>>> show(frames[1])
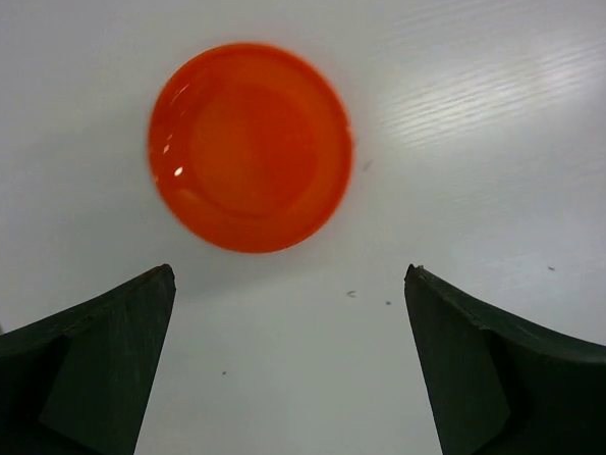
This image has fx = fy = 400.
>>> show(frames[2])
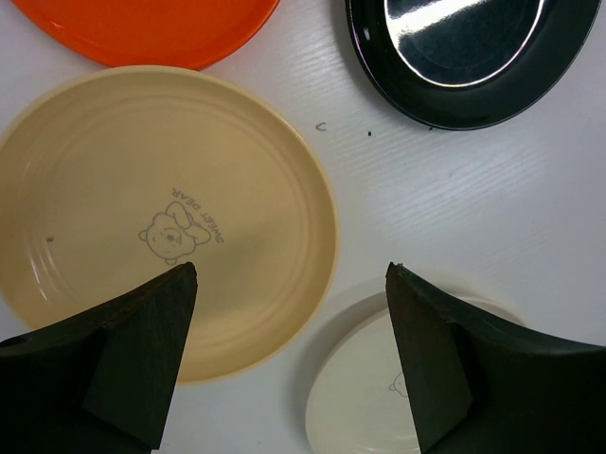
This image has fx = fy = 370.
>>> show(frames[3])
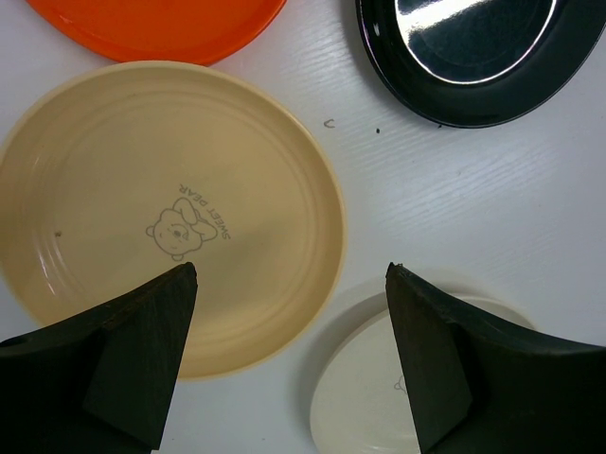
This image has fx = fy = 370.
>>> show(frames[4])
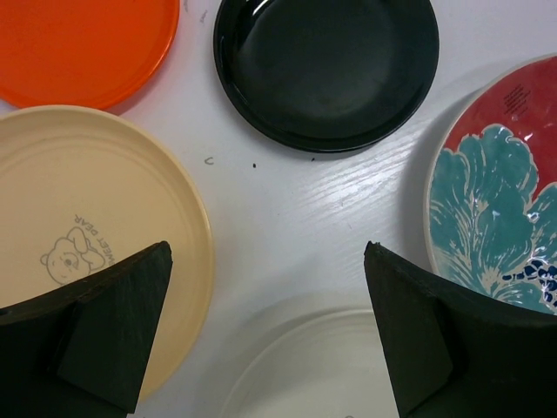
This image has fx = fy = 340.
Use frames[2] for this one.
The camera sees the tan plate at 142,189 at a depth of 8.8 inches.
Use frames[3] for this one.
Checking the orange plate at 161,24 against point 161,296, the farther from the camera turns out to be the orange plate at 161,24.
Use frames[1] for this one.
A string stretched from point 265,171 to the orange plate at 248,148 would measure 0.8 inches.
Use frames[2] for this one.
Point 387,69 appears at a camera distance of 8.3 inches.
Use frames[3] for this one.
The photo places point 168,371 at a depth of 4.8 inches.
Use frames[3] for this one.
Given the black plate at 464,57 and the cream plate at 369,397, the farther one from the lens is the cream plate.
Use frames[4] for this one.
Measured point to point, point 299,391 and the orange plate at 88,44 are 11.0 inches apart.
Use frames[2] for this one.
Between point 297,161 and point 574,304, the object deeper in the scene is point 574,304.
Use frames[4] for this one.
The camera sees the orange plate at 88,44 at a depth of 9.4 inches.
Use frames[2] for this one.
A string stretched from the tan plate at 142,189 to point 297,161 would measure 3.7 inches.
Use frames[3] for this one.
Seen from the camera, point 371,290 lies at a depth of 10.8 inches.
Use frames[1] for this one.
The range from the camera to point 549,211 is 11.8 inches.
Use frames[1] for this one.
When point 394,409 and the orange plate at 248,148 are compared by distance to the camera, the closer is the orange plate at 248,148.
